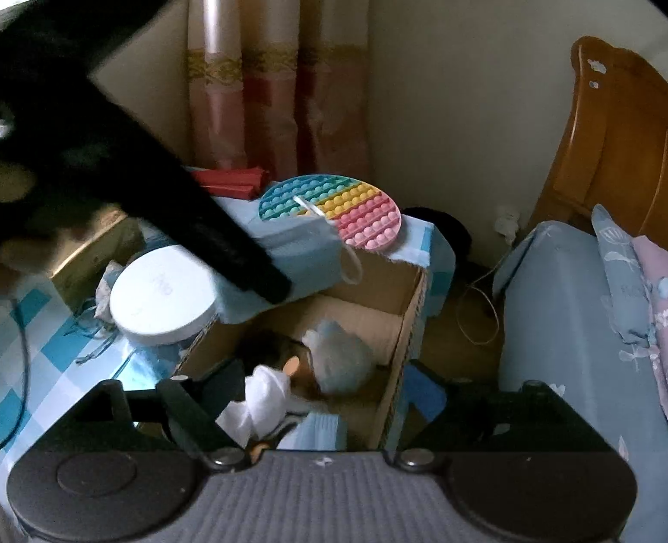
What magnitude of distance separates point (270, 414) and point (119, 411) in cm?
13.4

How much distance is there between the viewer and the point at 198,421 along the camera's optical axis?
71 mm

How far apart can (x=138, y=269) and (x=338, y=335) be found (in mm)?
170

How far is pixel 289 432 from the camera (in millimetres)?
194

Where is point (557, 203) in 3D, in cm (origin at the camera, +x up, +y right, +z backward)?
(20.5, 64.4, -75.0)

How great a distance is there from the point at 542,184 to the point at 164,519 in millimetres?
1151

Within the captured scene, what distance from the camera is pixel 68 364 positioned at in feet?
0.725

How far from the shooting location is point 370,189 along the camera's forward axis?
18.73 inches

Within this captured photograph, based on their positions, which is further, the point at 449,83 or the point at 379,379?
the point at 449,83

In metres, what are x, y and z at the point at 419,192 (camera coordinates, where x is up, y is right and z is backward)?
(0.283, 0.304, -1.099)

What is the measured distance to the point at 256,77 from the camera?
1.738 ft

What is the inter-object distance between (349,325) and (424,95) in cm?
89.2

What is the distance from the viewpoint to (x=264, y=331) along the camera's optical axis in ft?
0.890

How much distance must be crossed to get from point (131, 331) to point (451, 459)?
21.1cm

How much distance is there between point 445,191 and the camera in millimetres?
1057

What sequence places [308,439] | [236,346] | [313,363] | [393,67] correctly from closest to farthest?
[308,439], [313,363], [236,346], [393,67]

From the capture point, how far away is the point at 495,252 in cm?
109.9

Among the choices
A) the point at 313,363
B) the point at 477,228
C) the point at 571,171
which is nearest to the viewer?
the point at 313,363

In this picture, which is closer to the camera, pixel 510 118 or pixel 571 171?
pixel 571 171

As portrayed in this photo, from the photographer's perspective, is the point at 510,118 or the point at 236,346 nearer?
the point at 236,346

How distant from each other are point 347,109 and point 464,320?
0.760m

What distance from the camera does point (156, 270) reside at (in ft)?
0.757

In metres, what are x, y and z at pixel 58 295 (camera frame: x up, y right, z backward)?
(-0.020, -0.280, -0.238)
